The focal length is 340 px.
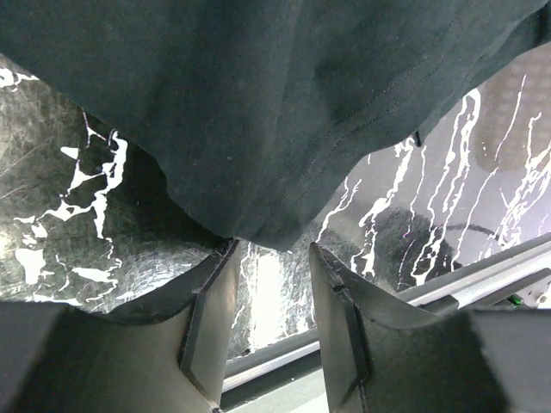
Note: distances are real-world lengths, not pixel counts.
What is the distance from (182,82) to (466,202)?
208 mm

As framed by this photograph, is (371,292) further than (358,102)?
No

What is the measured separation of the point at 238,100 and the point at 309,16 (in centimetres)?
4.0

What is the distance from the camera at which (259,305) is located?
17.7 centimetres

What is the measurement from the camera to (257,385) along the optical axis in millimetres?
214

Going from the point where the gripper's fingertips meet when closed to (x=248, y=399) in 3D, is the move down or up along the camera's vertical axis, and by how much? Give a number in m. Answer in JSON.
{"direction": "down", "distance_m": 0.101}

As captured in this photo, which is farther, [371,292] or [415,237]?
[415,237]

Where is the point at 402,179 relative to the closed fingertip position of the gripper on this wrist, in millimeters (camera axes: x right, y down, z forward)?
(73, -36, 39)

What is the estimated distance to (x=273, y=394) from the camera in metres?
0.220

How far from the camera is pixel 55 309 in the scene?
1.45 inches

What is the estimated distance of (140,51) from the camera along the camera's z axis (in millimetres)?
100

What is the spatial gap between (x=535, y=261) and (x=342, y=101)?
34.5 centimetres

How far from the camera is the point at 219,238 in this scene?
0.481 feet

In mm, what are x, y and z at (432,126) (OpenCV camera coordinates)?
(84, -45, 180)

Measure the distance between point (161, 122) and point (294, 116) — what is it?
0.168ft

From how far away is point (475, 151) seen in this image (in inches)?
8.31

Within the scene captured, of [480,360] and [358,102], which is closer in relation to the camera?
[480,360]

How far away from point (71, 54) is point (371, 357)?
0.108m

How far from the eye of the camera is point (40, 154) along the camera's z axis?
0.101 m

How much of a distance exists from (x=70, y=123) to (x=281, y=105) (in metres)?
0.070

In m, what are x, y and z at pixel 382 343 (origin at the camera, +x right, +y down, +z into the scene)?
(0.018, 0.022, 0.056)

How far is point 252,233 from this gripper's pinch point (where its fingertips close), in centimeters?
1.2

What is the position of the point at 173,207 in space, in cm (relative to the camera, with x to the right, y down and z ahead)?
(-4.0, -0.1, 13.0)

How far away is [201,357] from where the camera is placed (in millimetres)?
93

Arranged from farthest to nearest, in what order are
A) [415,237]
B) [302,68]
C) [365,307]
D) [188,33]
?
[415,237]
[302,68]
[188,33]
[365,307]

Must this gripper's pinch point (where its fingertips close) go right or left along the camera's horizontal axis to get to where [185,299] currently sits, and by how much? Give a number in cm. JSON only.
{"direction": "left", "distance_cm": 2.1}

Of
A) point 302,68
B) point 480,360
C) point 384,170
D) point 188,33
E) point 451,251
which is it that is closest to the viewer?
point 480,360
